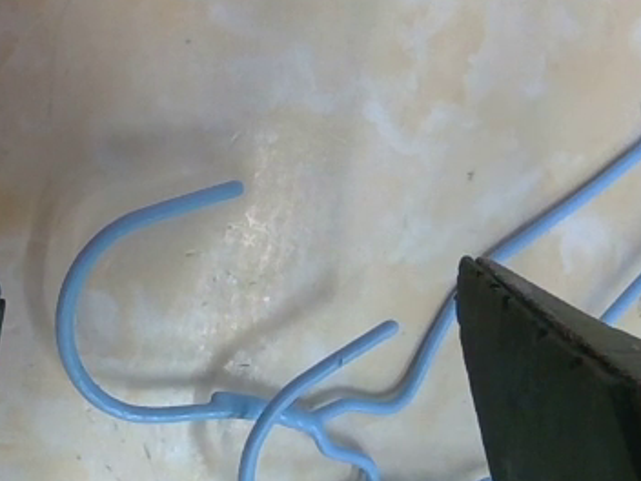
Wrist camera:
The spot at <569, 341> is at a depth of 108 millimeters.
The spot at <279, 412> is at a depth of 192 millimeters.
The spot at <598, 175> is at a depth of 241 millimeters.
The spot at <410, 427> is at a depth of 231 millimeters.
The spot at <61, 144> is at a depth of 167 millimeters.
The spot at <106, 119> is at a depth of 171 millimeters.
